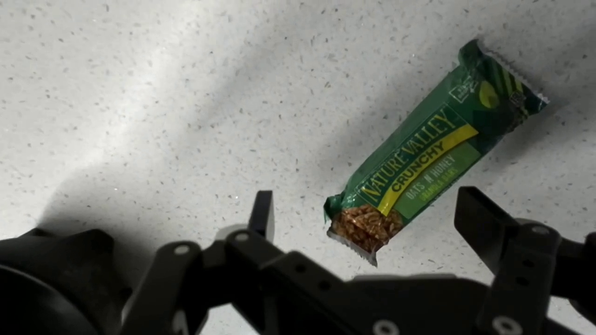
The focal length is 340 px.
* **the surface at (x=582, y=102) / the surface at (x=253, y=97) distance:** 17.3 cm
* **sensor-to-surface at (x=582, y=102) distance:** 17.6 cm
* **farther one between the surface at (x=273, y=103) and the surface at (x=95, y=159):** the surface at (x=95, y=159)
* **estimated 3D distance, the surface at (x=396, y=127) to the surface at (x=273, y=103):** 7.1 cm
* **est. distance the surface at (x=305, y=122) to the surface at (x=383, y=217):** 6.9 cm
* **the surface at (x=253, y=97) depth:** 19.5 cm
